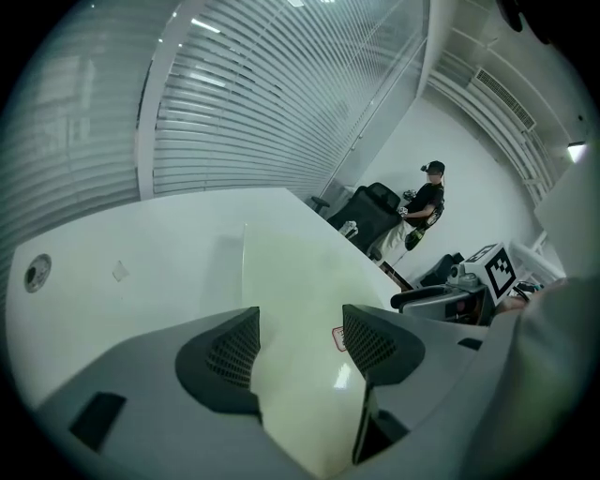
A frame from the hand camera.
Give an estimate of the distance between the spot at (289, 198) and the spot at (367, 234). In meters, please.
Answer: 0.946 metres
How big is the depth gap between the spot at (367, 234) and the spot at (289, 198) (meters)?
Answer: 0.686 metres
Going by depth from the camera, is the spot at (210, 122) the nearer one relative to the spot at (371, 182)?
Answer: Yes
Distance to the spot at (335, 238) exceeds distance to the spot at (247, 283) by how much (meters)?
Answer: 0.250 metres
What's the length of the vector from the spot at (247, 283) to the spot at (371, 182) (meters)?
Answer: 2.177 metres
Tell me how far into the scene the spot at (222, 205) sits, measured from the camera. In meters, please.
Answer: 0.313 metres
